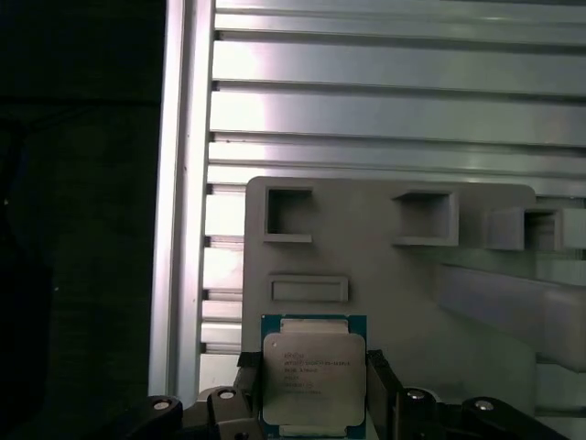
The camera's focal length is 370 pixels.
By my estimate, the ribbed aluminium table at (366, 110) is 27.9 cm from the camera.
By my estimate, the point at (542, 127) is 27.9 cm from the camera.
By my estimate, the point at (220, 352) is 27.5 cm from the camera.
By my estimate, the point at (547, 264) is 27.6 cm from the camera.
By my estimate, the point at (87, 148) is 112.6 cm from the camera.
By my estimate, the point at (183, 353) is 27.3 cm from the camera.
